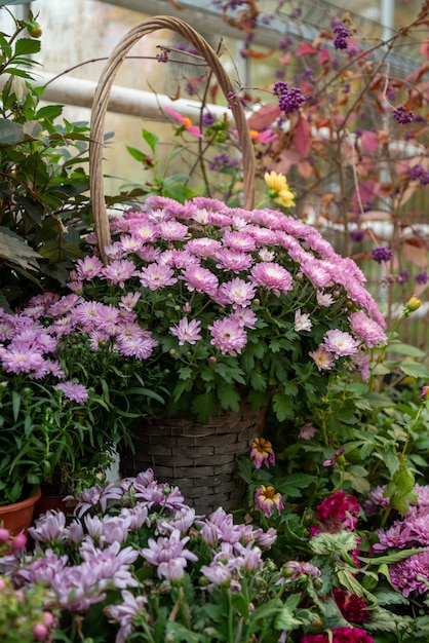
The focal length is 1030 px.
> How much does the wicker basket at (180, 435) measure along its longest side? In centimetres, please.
I'd guess 58.1cm.
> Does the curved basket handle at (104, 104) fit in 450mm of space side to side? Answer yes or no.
Yes.
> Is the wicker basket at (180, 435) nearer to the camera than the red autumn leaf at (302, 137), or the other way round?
The wicker basket is closer.
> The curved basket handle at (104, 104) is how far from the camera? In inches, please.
About 48.0in from the camera.
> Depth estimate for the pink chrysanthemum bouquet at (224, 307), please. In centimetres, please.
Around 118.9cm.
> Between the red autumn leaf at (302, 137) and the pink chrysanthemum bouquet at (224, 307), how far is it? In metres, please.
approx 0.678m
